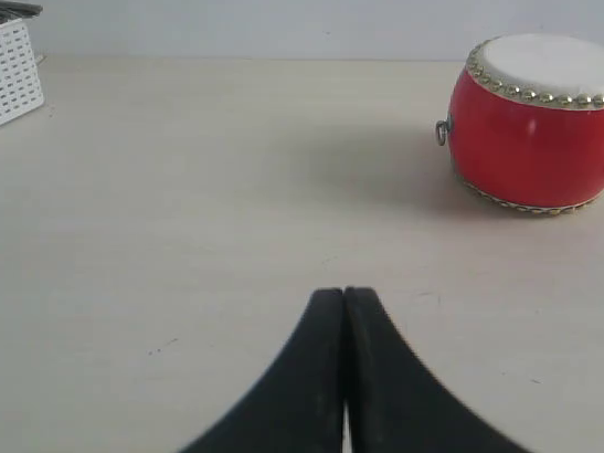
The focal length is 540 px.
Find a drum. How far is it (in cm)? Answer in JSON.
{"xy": [541, 124], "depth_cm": 36.9}
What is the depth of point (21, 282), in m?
0.364
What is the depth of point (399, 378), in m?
0.080
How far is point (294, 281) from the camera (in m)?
0.365
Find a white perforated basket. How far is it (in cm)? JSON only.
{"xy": [10, 70], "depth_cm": 51.7}
